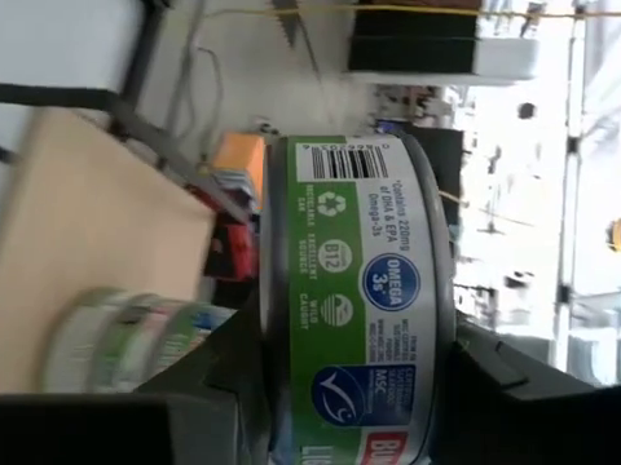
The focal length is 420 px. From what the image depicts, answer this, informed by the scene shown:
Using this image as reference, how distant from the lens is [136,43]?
47.4 centimetres

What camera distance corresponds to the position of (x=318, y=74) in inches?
158.23

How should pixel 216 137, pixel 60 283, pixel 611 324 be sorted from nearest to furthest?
1. pixel 60 283
2. pixel 216 137
3. pixel 611 324

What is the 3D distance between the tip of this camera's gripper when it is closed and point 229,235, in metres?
1.996

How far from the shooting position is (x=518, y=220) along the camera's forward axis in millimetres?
3888

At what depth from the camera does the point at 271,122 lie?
305.6 centimetres

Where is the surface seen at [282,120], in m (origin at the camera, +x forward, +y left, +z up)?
(3.281, 0.218, 0.874)

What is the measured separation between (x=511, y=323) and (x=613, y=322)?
831 mm

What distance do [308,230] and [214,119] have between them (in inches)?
91.04

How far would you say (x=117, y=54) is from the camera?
448 mm

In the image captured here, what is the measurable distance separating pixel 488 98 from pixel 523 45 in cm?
60.0

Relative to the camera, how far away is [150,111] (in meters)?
1.727

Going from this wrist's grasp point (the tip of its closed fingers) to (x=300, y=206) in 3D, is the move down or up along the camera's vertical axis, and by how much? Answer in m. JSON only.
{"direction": "up", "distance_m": 0.024}

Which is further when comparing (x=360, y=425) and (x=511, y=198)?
(x=511, y=198)

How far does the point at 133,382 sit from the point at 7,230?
91 millimetres

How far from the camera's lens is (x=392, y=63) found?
447.2cm

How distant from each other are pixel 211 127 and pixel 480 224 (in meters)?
2.804

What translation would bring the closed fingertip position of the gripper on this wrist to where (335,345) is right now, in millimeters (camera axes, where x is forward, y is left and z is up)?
(-33, 3, -1)

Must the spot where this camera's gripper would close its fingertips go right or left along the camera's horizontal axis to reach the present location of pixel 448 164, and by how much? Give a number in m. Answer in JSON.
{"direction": "right", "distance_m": 0.864}

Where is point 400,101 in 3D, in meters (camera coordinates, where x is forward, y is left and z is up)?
(4.743, -1.008, 1.475)

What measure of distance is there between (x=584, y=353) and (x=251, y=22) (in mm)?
3332

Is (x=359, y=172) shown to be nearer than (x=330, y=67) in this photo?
Yes

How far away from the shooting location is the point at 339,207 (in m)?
0.083

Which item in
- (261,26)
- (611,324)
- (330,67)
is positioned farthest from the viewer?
(330,67)

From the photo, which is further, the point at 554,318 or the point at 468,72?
the point at 468,72

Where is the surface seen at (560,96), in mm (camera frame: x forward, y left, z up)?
(3871, -2290, 1250)

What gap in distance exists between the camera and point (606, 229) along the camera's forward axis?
331.2cm
